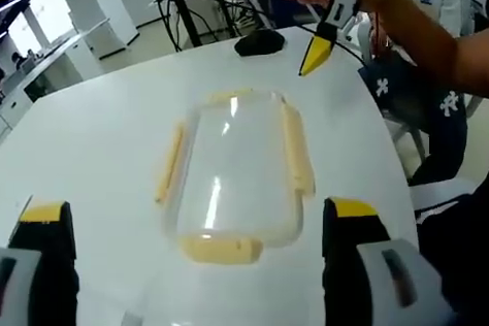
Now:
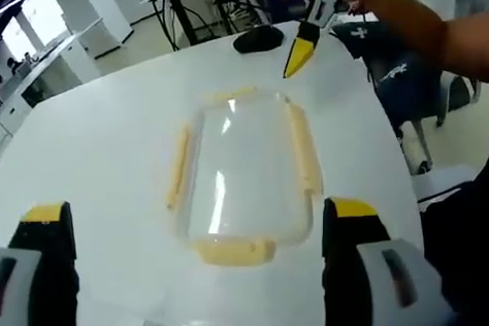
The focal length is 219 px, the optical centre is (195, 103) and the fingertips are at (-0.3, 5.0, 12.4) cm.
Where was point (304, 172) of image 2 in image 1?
[296, 172]
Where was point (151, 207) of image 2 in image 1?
[141, 203]
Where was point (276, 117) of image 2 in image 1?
[271, 117]
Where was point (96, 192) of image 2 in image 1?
[90, 186]
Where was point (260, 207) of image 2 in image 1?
[250, 205]
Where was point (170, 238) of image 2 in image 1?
[158, 234]
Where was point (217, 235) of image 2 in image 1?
[211, 230]
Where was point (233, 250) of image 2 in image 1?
[219, 247]
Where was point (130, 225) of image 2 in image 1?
[119, 219]
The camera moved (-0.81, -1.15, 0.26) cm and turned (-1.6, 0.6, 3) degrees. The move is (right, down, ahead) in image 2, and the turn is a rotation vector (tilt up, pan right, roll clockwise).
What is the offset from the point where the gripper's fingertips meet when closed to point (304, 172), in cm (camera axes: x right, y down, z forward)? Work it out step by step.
Same point in image 1: (296, 172)
Lens distortion: too large to triangulate
Estimated depth ≈ 18.2 cm
Right of the camera ≈ 10.4 cm
Down from the camera ≈ 6.7 cm
Offset = (right, down, depth) - fingertips = (10.4, 6.7, 18.2) - (-0.3, 5.0, 12.4) = (10.7, 1.7, 5.8) cm
Between the fingers? no
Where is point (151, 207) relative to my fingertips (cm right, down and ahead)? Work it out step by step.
Same point in image 1: (141, 203)
Lens distortion: too large to triangulate
Estimated depth ≈ 23.9 cm
Right of the camera ≈ -5.4 cm
Down from the camera ≈ 12.7 cm
Offset = (right, down, depth) - fingertips = (-5.4, 12.7, 23.9) - (-0.3, 5.0, 12.4) = (-5.1, 7.7, 11.5) cm
Between the fingers? no
